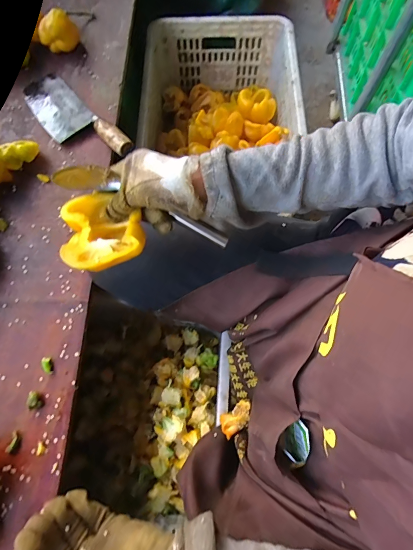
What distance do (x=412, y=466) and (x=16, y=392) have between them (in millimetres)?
463

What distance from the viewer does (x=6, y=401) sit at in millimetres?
442

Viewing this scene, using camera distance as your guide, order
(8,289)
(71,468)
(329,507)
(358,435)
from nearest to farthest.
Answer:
(358,435) < (329,507) < (8,289) < (71,468)

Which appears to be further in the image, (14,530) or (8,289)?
(8,289)

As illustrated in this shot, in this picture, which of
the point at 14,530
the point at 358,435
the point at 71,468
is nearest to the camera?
the point at 358,435

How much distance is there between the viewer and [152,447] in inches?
22.27

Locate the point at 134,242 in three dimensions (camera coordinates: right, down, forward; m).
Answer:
(-0.076, -0.035, 0.344)

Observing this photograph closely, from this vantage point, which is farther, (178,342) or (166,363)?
(178,342)

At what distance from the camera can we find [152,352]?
2.195 ft

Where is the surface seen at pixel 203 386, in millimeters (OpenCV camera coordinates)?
(-6, 198, 575)

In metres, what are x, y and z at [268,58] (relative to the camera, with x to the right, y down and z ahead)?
(0.177, -0.614, 0.920)

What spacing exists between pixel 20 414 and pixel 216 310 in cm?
29.8

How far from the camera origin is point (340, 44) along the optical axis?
922 millimetres

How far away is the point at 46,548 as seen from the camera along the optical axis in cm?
32.2

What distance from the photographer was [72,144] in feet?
1.952

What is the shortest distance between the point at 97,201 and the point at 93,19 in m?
0.594

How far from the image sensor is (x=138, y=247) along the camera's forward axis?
1.137 feet

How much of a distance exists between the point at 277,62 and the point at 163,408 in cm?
93.8

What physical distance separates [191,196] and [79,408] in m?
0.519

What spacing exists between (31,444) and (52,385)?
0.244 feet

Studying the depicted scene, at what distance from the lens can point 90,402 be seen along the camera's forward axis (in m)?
0.648

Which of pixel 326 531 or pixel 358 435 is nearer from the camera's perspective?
pixel 358 435

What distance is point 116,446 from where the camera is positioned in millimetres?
614
